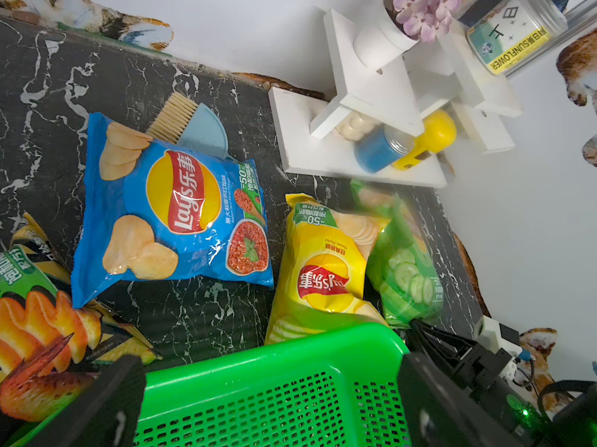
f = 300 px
does the gripper need to shift right to line up with the blue bag at 196,196
(yes/no)
=> No
Check: the yellow chips bag at 317,303 lies to the left of the end effector? (yes/no)
=> No
Determine the axial distance between the fingertips and the yellow chips bag at 317,303.
=> 19.2 cm
